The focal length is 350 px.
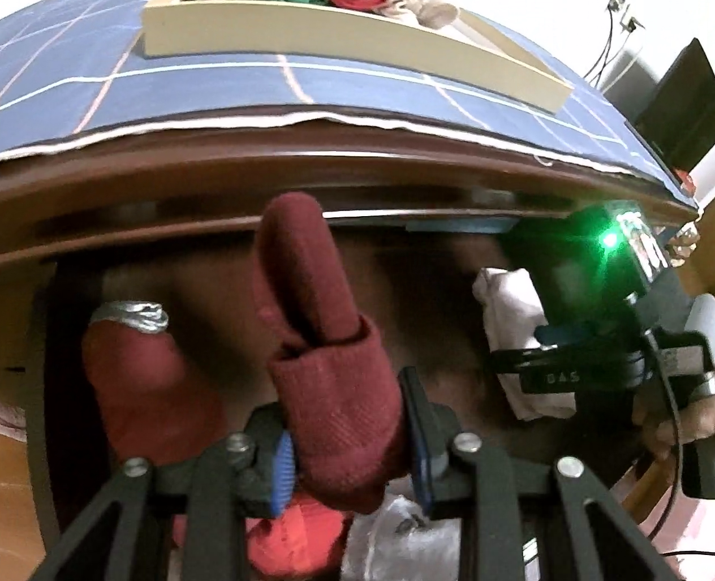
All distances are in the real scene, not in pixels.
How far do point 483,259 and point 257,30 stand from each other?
0.251m

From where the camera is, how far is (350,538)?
0.124 meters

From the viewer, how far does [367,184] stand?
124 mm

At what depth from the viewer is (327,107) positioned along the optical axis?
0.111 meters

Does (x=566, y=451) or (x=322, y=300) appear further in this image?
(x=566, y=451)

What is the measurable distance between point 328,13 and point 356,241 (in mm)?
165

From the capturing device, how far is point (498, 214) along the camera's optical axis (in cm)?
18.5

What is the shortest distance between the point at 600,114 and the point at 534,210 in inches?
10.81

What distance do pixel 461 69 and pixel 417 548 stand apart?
23.5cm

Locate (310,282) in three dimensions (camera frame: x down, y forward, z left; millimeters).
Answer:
(-2, 78, 11)

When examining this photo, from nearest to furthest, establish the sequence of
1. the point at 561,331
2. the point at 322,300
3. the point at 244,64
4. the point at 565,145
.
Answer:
the point at 322,300
the point at 244,64
the point at 565,145
the point at 561,331

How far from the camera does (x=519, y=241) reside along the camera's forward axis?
31.8 centimetres

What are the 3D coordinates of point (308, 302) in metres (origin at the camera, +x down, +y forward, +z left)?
(0.003, 0.081, 0.011)

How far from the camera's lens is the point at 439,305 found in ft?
0.831

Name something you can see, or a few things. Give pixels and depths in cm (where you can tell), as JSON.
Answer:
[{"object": "open wooden drawer", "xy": [41, 385]}, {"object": "silver band", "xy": [133, 315]}, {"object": "white-grey roll", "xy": [397, 543], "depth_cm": 11.4}, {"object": "rolled dark red underwear", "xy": [318, 334], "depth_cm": 8.2}, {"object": "white underwear", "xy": [511, 311], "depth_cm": 24.9}]

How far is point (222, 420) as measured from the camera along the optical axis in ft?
0.493

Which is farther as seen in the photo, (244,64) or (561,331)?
(561,331)

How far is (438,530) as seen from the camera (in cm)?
11.6
